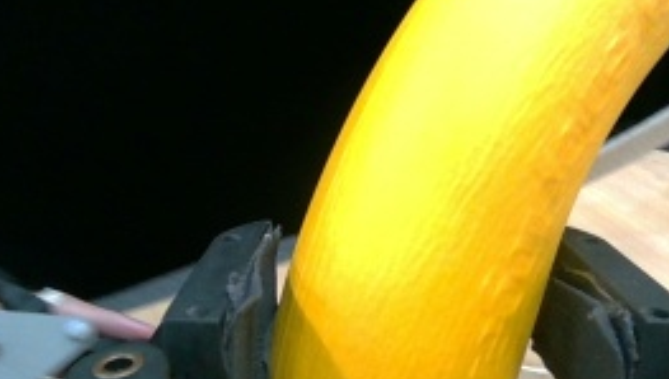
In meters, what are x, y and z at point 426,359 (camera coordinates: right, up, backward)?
(0.013, -0.024, -0.077)

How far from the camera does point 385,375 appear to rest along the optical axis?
7.8 centimetres

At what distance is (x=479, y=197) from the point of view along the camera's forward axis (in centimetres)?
7.6

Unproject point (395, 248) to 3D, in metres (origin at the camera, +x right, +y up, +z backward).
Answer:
(0.009, -0.008, -0.077)

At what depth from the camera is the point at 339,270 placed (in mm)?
81

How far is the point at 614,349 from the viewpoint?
0.233ft

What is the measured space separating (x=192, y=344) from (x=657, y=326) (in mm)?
61

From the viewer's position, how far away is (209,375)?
74 millimetres

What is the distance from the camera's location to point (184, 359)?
0.242 ft

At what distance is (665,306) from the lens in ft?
0.238

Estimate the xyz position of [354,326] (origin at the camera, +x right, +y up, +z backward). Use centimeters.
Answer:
(0.3, -2.0, -7.9)

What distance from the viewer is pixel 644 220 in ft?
1.474

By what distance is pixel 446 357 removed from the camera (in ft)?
0.252

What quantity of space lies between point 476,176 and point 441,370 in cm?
2.8
